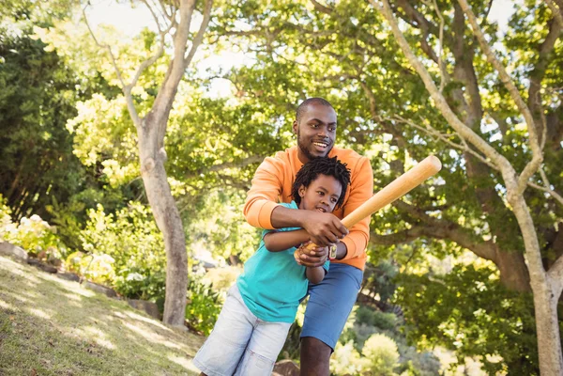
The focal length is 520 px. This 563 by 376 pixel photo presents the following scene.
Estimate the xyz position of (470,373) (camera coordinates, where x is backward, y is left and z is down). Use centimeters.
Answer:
(-1680, -605, 593)

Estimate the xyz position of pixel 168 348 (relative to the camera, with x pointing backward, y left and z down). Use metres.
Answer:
(-6.38, 1.37, 1.94)

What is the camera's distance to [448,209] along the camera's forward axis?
1092 cm

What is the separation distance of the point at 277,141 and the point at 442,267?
20.7 meters

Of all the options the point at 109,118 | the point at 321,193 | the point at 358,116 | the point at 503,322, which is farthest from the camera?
the point at 109,118

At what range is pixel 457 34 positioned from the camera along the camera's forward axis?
1066 cm

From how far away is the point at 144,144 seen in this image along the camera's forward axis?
9617 millimetres

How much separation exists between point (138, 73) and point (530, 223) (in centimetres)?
732

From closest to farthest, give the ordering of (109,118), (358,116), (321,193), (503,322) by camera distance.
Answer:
(321,193)
(503,322)
(358,116)
(109,118)

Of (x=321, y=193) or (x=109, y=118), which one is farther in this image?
(x=109, y=118)

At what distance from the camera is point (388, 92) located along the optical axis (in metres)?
10.1

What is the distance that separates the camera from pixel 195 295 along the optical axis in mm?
11031

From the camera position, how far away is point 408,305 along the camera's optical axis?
11.2 m

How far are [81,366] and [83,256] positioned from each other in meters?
8.14

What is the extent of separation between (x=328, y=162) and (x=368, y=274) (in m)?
23.3

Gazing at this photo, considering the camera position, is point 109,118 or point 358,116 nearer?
point 358,116

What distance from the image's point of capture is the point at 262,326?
2648mm

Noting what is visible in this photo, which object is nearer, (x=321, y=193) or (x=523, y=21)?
(x=321, y=193)

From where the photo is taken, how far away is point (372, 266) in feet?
84.8

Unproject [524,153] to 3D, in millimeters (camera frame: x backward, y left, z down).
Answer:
(-9148, -4227, -597)

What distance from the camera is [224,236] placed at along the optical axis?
19.6 metres

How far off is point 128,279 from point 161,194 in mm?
2665

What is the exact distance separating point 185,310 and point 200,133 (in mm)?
4145
